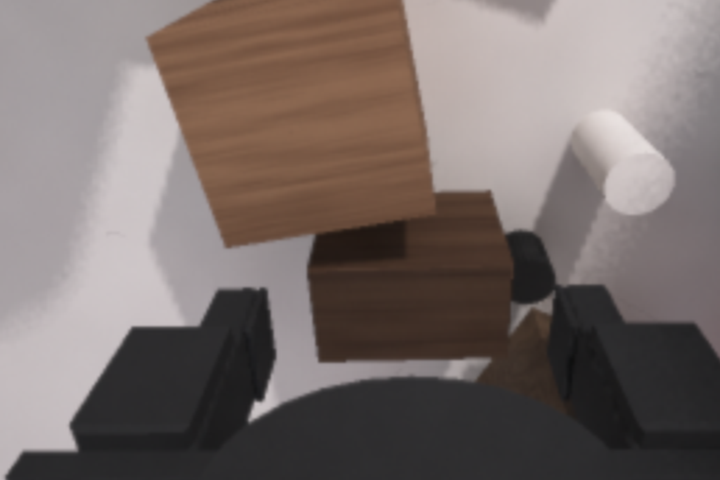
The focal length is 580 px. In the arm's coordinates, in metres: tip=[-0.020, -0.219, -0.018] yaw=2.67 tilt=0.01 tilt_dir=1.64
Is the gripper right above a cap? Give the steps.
Cap: pixel (528, 269)
Spot straight below the gripper: (408, 249)
Error right in the picture ~ 0.032 m
Error up in the picture ~ 0.003 m
Picture right, in the arm's axes = (cos(yaw), sin(yaw)) = (cos(2.67), sin(2.67)) = (-0.891, 0.454)
Picture up, in the arm's axes = (-sin(yaw), cos(yaw)) = (-0.454, -0.891)
Move = error right * picture right + error up * picture up = 0.032 * (-0.891, 0.454) + 0.003 * (-0.454, -0.891) = (-0.030, 0.012) m
New position = tip + move = (-0.020, -0.219) + (-0.030, 0.012) = (-0.050, -0.207) m
Distance to move = sqrt((-0.030)**2 + 0.012**2) = 0.032 m
Lined up (within 0.02 m)? 0.032 >= 0.02, so no
